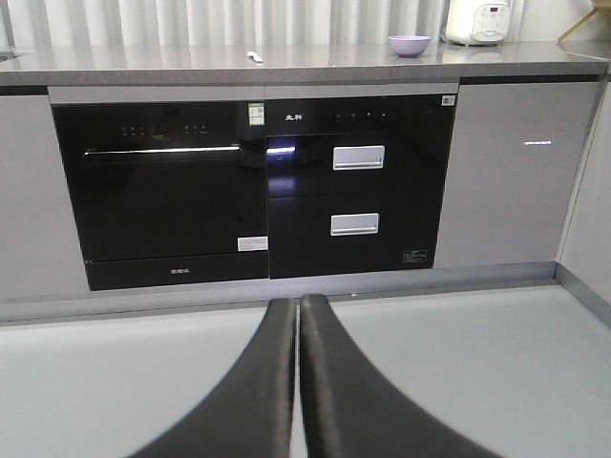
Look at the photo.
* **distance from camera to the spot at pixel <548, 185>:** 1.60 meters
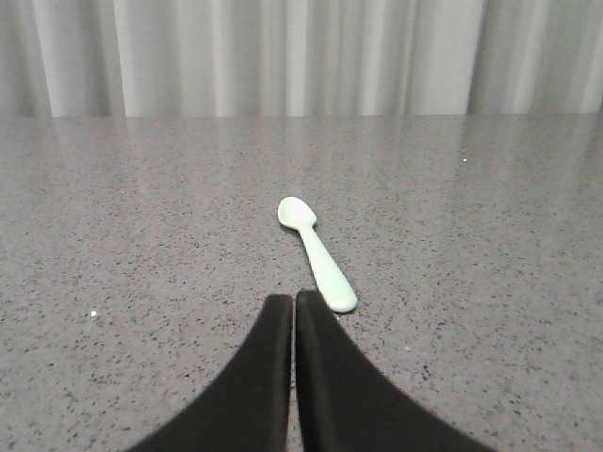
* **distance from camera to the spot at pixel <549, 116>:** 0.79 meters
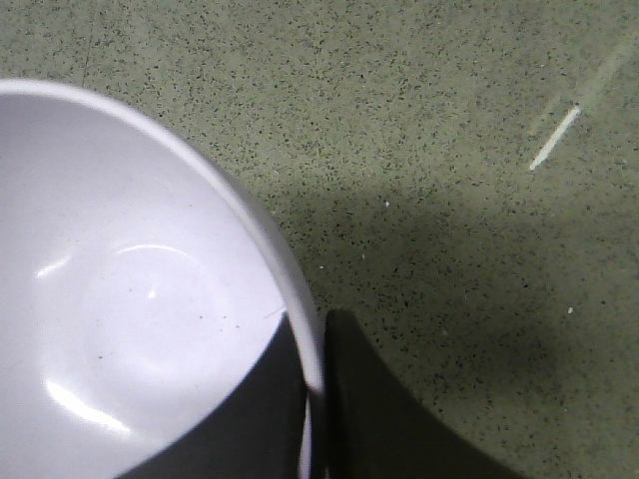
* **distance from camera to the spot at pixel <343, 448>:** 0.07 meters
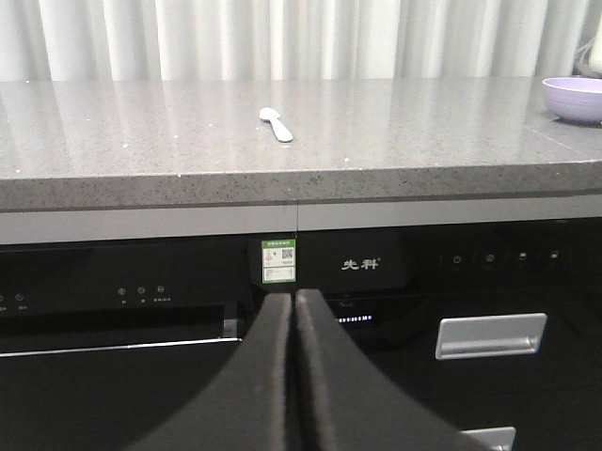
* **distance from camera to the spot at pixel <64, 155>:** 0.59 meters
